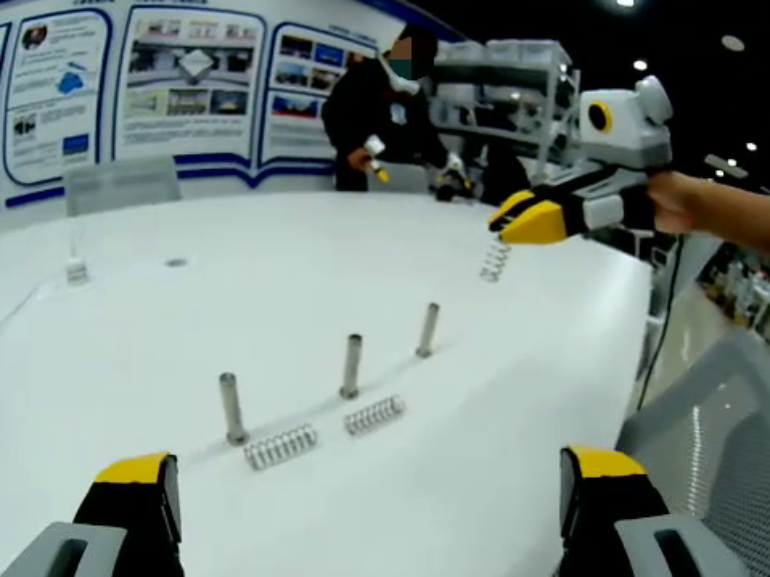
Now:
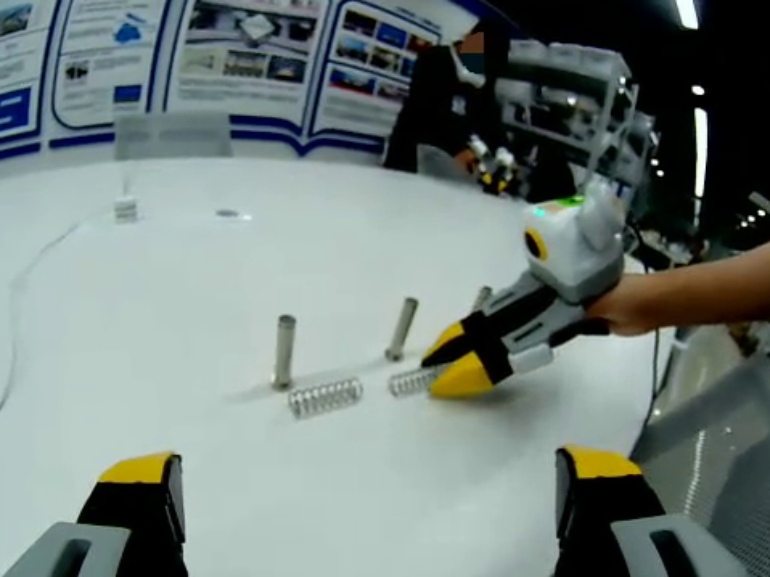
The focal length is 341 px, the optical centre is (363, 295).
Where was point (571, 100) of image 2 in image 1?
[514, 95]
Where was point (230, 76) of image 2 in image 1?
[174, 115]
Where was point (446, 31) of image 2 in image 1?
[381, 44]
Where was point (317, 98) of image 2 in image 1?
[262, 128]
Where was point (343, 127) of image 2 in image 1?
[291, 154]
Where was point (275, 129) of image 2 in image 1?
[224, 164]
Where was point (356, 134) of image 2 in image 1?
[304, 159]
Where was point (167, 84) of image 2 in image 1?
[114, 130]
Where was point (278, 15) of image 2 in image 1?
[216, 48]
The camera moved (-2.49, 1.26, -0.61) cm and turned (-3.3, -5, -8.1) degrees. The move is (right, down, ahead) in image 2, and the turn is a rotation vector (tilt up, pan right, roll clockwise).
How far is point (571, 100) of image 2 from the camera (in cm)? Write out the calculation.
Same point in image 1: (514, 95)
Lens distortion: too large to triangulate
Depth by eye ≈ 245.4 cm
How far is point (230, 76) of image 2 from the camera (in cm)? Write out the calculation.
Same point in image 1: (174, 115)
Lens distortion: too large to triangulate
Depth by eye ≈ 165.5 cm
